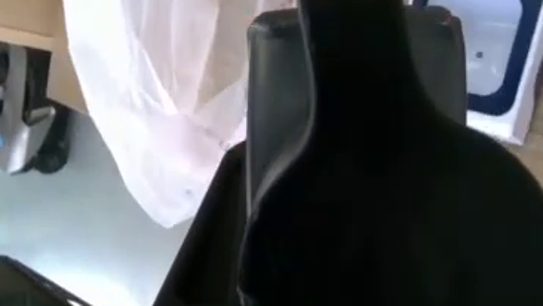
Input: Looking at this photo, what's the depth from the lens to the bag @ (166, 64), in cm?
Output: 49.9 cm from the camera.
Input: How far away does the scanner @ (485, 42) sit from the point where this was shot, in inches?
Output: The scanner @ (485, 42) sits about 12.6 in away.
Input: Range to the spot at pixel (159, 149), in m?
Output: The depth is 0.433 m.
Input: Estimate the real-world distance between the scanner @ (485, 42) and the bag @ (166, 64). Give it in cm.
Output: My estimate is 30.5 cm.
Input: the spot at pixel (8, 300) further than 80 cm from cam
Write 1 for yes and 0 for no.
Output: 0
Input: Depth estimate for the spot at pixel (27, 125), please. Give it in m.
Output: Roughly 1.810 m.
